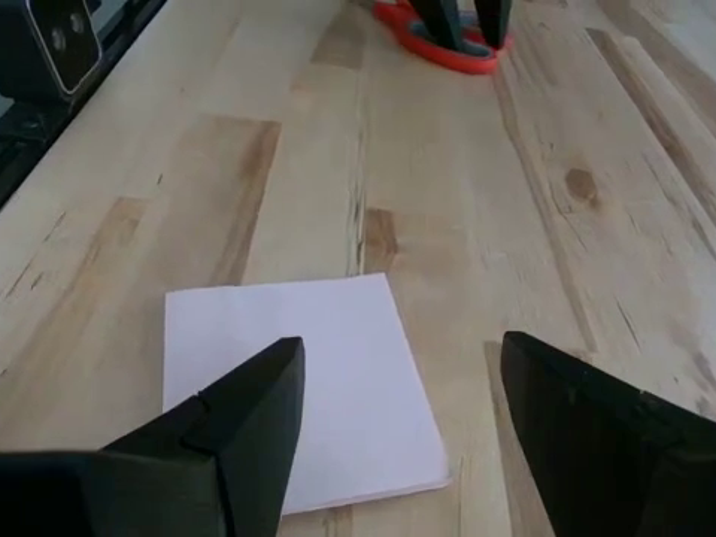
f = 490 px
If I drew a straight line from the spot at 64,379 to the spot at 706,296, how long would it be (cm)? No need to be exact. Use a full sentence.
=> The spot at 64,379 and the spot at 706,296 are 24 cm apart.
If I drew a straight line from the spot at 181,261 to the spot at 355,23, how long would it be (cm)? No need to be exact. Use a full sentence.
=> The spot at 181,261 and the spot at 355,23 are 24 cm apart.
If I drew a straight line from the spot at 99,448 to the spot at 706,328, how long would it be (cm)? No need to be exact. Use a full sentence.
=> The spot at 99,448 and the spot at 706,328 are 22 cm apart.
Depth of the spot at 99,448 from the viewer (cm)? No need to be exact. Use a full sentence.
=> The spot at 99,448 lies at roughly 13 cm from the camera.
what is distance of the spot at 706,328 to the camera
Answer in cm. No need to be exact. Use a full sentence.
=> From where the picture was taken, the spot at 706,328 is about 19 cm away.
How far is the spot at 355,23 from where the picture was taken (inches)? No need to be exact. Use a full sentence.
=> From the viewpoint of this photo, the spot at 355,23 is 13 in away.
